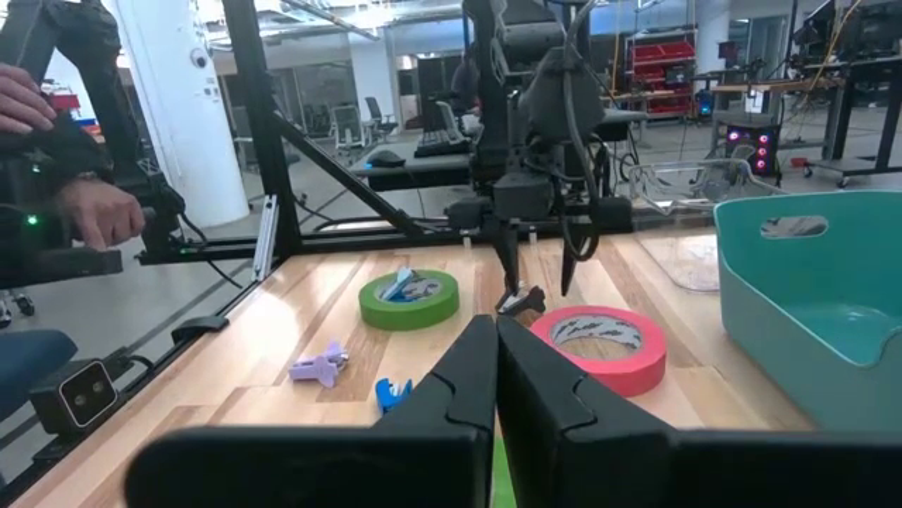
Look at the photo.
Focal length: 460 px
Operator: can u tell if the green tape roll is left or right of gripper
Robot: It's left for the green tape roll.
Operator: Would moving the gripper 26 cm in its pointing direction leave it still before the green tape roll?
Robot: Yes.
